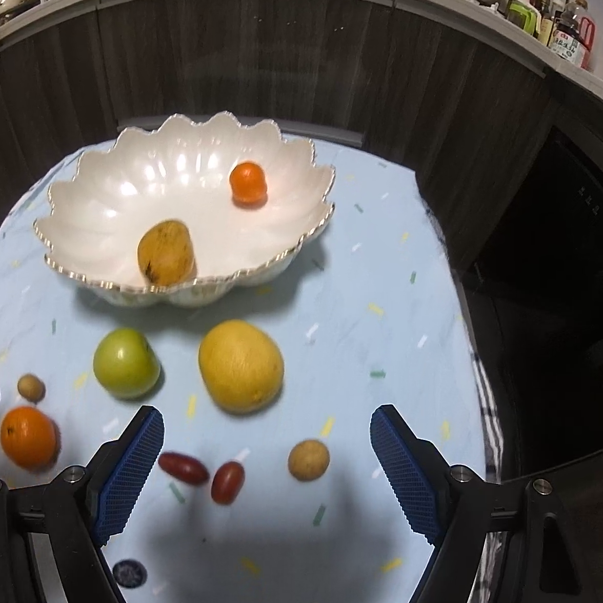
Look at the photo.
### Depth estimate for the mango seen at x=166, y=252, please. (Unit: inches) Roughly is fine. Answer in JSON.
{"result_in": 9}

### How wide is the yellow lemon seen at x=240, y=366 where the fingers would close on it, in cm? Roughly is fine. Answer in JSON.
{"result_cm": 5}

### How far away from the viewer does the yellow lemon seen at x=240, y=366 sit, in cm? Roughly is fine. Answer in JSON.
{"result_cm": 18}

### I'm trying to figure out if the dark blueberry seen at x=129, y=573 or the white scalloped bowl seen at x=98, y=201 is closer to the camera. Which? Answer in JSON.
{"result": "dark blueberry"}

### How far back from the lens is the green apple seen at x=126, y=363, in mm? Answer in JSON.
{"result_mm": 189}

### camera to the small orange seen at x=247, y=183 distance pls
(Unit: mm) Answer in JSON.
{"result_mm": 299}

